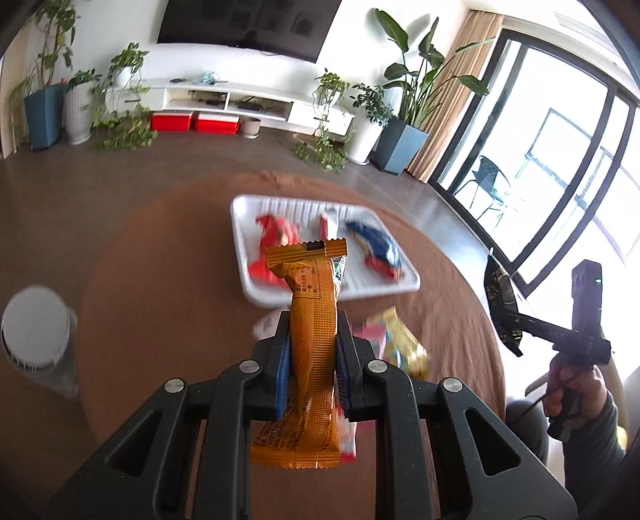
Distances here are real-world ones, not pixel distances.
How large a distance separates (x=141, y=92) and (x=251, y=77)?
893 mm

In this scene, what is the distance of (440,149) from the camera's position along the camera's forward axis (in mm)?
2142

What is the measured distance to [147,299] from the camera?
0.772 ft

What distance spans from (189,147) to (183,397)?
5.873 ft

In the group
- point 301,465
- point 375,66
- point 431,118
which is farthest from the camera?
point 431,118

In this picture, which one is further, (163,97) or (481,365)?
(163,97)

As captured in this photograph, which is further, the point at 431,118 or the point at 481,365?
the point at 431,118

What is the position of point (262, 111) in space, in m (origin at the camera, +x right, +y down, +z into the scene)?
(-0.387, -1.129, 1.666)

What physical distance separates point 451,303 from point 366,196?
1.412 metres

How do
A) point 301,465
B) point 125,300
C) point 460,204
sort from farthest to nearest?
point 460,204, point 125,300, point 301,465

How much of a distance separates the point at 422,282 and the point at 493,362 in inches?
8.44

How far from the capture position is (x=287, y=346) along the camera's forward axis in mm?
97

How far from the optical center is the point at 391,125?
1922 mm

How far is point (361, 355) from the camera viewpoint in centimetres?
9.2

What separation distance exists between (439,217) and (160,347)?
2.242 m

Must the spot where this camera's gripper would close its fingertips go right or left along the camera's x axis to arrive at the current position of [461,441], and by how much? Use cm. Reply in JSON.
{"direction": "right", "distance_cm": 3.9}

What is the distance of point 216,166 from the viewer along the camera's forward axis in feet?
4.487

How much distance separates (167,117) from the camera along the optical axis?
1.424 m

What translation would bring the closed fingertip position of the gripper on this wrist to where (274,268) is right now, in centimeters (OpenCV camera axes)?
(-2.0, -2.8, 0.1)

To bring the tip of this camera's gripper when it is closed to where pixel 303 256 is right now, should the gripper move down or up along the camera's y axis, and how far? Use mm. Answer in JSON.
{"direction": "up", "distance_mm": 35}

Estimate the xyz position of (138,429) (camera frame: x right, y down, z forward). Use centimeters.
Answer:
(-5.0, 5.0, 4.4)

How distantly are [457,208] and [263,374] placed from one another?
273.5 cm

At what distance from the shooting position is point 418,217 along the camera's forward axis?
1806 mm

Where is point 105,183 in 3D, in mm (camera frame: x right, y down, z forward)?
(-1143, -404, 962)

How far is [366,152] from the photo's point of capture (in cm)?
202.7

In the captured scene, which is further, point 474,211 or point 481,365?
point 474,211

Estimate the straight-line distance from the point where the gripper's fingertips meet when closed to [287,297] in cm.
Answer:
14.4
